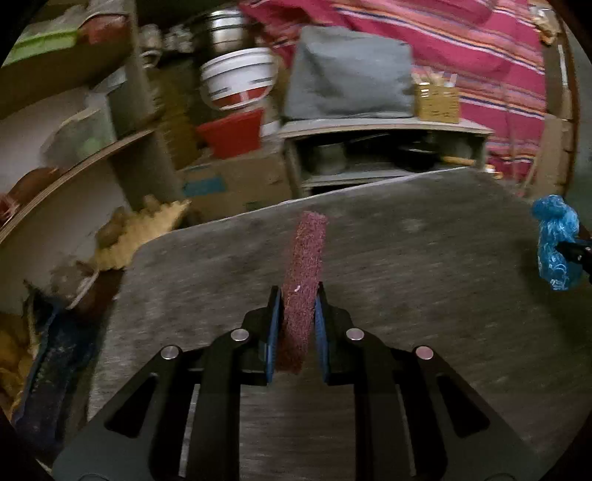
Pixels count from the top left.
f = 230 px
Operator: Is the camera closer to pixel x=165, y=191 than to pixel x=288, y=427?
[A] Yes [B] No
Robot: B
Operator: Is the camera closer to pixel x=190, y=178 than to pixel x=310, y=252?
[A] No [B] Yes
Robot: A
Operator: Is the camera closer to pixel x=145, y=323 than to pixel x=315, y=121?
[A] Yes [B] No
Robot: A
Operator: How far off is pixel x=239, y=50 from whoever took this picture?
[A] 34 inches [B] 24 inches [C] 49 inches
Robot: B
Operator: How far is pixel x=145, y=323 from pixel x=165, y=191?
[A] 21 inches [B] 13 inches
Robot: A
